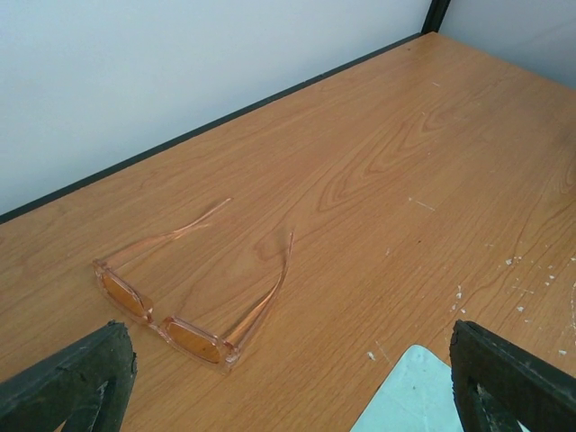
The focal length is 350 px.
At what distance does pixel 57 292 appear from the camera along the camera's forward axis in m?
0.313

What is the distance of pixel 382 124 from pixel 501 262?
25.5 cm

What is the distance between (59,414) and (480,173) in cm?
51.6

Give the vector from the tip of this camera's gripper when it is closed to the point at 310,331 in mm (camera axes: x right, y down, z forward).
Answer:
(21, 66, 215)

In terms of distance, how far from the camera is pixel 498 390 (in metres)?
0.074

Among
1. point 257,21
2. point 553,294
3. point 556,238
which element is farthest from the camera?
point 257,21

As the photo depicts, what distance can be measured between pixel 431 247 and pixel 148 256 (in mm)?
295

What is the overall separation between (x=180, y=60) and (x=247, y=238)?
0.238m

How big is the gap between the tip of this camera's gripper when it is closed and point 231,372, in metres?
0.212

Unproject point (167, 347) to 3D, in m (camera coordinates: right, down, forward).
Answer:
(-0.097, 0.108, 0.291)

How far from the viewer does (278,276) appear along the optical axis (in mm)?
343

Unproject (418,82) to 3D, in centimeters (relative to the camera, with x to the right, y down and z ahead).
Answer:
(23.6, -23.9, 62.0)

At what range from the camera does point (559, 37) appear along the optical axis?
2.188ft

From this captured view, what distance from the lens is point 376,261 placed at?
36.4cm

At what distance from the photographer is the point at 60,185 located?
41.2cm

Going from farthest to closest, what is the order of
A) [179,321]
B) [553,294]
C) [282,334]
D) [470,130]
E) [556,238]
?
1. [470,130]
2. [556,238]
3. [553,294]
4. [282,334]
5. [179,321]

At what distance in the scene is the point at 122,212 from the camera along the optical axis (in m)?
0.377

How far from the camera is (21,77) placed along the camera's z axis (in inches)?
12.68

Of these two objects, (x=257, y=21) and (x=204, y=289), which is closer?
(x=204, y=289)

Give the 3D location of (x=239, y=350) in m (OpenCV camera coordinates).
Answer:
(-0.035, 0.103, 0.270)

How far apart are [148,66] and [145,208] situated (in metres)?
0.165

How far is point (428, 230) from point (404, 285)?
0.275 ft

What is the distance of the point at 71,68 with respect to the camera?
1.141 feet

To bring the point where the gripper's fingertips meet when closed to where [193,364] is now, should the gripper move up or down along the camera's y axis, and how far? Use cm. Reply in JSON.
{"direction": "down", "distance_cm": 8.4}

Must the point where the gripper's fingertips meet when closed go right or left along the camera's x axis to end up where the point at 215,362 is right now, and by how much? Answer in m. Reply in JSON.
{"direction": "left", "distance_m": 0.056}

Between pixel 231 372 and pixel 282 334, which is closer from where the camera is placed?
pixel 231 372
